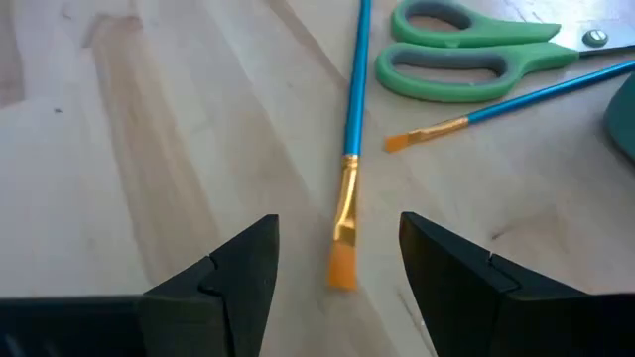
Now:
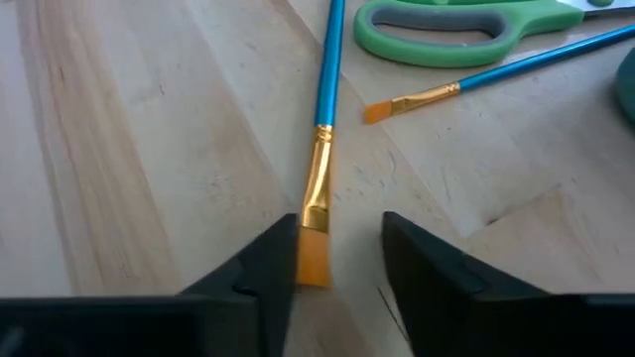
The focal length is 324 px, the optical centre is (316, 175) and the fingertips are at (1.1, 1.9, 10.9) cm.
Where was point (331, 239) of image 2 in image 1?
[357, 252]
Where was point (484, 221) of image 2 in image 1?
[489, 236]
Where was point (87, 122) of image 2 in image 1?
[155, 152]
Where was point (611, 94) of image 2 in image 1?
[602, 125]
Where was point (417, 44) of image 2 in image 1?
[430, 83]
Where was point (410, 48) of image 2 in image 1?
[424, 86]
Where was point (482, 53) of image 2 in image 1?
[488, 90]
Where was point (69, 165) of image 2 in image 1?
[142, 187]
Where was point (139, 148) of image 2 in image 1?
[198, 173]
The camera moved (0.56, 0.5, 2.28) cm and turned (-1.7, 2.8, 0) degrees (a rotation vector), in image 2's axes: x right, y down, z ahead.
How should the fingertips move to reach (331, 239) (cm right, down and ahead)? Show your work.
Match in image 1: (357, 252)
Lens distortion: small, but the shift is too small to rely on once the turn is undone
Depth ≈ 10.2 cm
Right of the camera = (x − centre x) × depth / focal length = (331 − 316) × 10.2 / 324 = 0.5 cm
Down from the camera = (y − centre y) × depth / focal length = (239 − 175) × 10.2 / 324 = 2.0 cm
Offset = (right, down, depth) − fingertips = (0.5, 2.0, 10.2) − (1.1, 1.9, 10.9) = (-0.6, 0.1, -0.7) cm
Is that point where the fingertips would close? yes
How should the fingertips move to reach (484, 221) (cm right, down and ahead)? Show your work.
Match in image 1: (489, 236)
Lens distortion: small
Corrected for the turn = (489, 236) rotated by (1.7, -2.8, 0) degrees = (468, 225)
Shift in x = 468 − 484 = -16 px
Pixels from centre = 468 − 316 = 152 px
Depth = (focal length × move right − pixels from centre × move ahead) / shift = (324 × 0.56 − 152 × 2.28) / (-16) = (181.44 − 346.56) / (-16) = -165.12 / (-16) = 10.3 cm
Right of the camera = (x − centre x) × depth / focal length = (484 − 316) × 10.3 / 324 = 5.3 cm
Down from the camera = (y − centre y) × depth / focal length = (221 − 175) × 10.3 / 324 = 1.5 cm
Offset = (right, down, depth) − fingertips = (5.3, 1.5, 10.3) − (1.1, 1.9, 10.9) = (4.2, -0.4, -0.6) cm
Is that point where the fingertips would close? maybe
